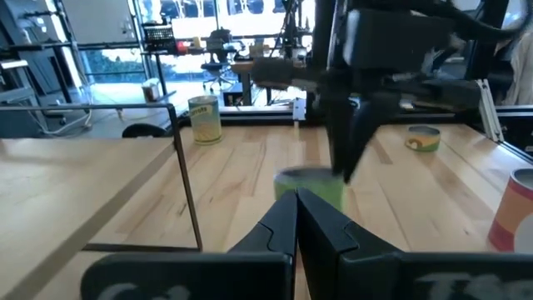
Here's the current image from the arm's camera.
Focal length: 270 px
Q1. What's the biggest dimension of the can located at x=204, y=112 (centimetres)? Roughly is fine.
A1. 11 cm

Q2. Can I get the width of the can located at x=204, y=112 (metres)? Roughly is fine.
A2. 0.06 m

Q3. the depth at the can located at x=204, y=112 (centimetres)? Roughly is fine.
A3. 59 cm

